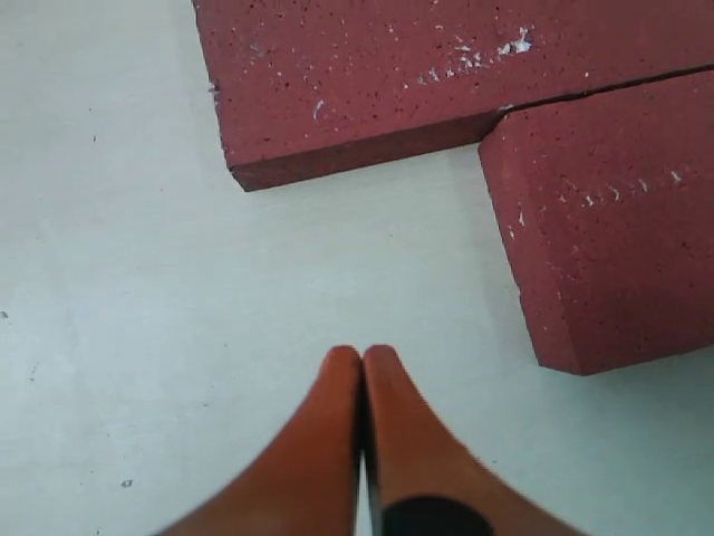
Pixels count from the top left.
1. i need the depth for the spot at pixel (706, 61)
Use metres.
0.25 m
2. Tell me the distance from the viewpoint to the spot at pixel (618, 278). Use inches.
9 in
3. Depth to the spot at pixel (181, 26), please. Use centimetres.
30 cm
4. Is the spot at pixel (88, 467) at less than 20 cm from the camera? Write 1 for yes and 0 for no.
0
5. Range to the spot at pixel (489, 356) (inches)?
11 in
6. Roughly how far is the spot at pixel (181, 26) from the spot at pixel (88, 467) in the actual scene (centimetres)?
23 cm
